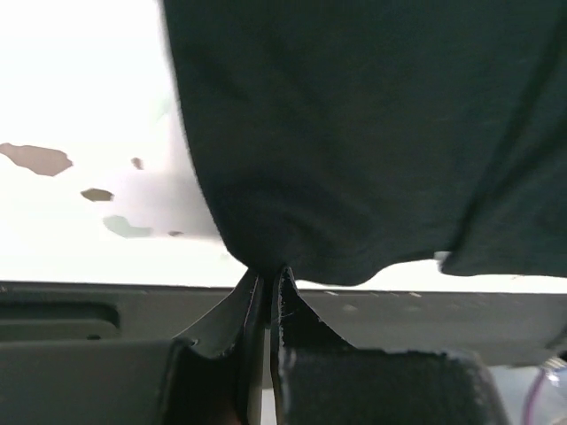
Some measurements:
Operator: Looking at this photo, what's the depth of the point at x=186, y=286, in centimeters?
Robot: 17.6 cm
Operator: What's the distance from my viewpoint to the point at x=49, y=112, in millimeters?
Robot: 108 mm
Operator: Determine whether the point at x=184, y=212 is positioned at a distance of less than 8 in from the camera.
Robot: yes
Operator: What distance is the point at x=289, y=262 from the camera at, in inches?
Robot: 6.8 in
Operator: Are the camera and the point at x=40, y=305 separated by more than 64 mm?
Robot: yes
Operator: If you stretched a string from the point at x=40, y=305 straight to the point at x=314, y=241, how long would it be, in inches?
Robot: 5.2 in
